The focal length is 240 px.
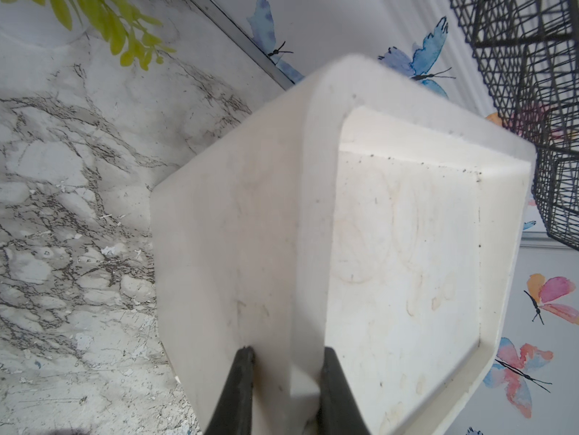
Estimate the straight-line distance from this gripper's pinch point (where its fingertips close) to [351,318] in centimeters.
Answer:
6.1

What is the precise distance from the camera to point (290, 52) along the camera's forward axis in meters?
0.390

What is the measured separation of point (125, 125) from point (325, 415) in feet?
1.032

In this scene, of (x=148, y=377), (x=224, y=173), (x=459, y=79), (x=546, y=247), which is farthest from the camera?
(x=546, y=247)

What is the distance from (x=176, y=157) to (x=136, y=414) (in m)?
0.292

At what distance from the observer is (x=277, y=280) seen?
0.079 meters

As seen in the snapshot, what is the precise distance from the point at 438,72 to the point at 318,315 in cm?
41.6

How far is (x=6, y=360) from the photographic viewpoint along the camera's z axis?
0.207 meters

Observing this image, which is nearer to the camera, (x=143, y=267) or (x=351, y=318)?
(x=351, y=318)

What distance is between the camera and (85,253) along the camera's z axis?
0.243 meters

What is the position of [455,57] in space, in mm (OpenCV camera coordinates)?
(219, -199, 341)

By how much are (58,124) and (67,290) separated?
6.15 inches

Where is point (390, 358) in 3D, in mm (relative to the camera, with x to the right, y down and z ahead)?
(66, 88, 164)

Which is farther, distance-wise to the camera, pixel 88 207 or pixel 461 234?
pixel 88 207

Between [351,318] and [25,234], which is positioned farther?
[25,234]

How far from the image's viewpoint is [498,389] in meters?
0.649

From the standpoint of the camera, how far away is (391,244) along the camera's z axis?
0.161 metres

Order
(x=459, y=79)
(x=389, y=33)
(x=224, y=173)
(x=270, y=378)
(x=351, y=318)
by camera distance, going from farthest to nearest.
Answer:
(x=459, y=79) > (x=389, y=33) > (x=351, y=318) > (x=224, y=173) > (x=270, y=378)

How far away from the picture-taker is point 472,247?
9.19 inches

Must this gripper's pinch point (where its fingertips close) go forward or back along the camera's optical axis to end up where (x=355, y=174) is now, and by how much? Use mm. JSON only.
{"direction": "forward", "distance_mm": 44}

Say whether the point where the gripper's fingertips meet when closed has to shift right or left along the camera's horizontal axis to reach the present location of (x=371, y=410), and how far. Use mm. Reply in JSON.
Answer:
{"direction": "right", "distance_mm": 56}

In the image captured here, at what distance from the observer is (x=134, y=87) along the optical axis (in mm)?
271

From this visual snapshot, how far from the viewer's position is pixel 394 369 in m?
0.168

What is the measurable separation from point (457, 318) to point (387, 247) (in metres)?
0.124

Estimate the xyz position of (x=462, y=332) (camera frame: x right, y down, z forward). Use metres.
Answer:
(0.157, 0.099, 0.230)

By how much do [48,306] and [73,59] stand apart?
9.20 inches

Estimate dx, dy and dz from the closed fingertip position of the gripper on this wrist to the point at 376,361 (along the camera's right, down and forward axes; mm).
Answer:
(60, 33, 62)
